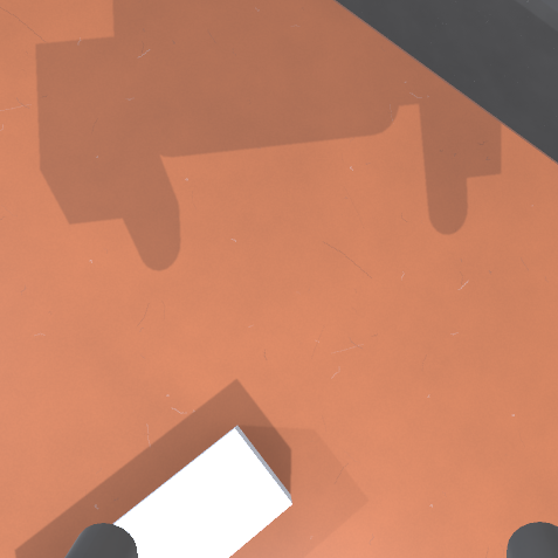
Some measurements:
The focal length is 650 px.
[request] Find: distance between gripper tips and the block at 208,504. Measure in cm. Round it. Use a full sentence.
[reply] The distance from the fingertips to the block at 208,504 is 9 cm.
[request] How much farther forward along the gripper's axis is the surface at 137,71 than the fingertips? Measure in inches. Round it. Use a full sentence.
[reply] Depth-wise, along the approach, the surface at 137,71 lies in front of the fingers by 6 in.
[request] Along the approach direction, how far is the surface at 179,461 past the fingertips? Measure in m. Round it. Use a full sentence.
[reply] The axial distance from the jaws to the surface at 179,461 is 0.09 m.
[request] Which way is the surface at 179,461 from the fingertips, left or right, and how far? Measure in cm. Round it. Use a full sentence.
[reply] The left-right offset of the surface at 179,461 with respect to the end effector is 6 cm left.
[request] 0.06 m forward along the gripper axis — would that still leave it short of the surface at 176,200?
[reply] yes
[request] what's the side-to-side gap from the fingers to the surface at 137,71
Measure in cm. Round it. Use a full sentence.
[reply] Seen from the wrist camera, the surface at 137,71 is offset from the fingertips by 8 cm left.
